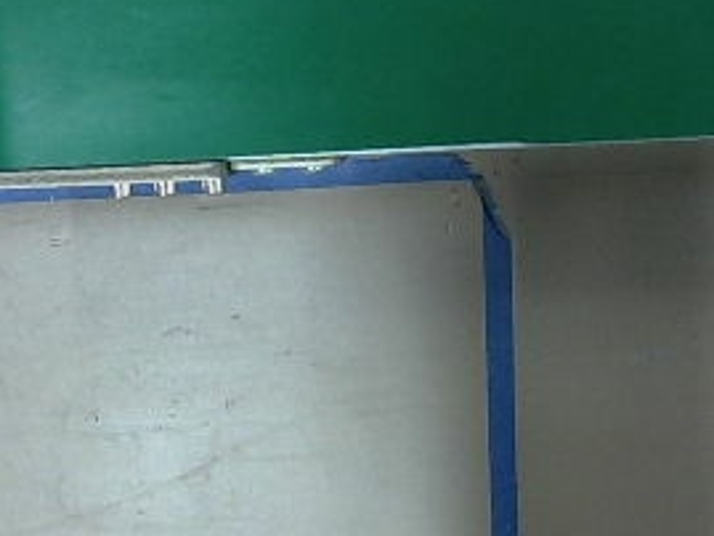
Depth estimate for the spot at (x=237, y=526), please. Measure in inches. 18.2 in
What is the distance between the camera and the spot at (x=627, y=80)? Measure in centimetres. 36.4 cm
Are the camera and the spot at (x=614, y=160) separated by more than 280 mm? Yep
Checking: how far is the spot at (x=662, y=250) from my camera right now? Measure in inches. 17.4 in
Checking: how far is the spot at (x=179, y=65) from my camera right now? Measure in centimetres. 36.8 cm
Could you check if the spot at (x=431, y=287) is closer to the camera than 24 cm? Nope
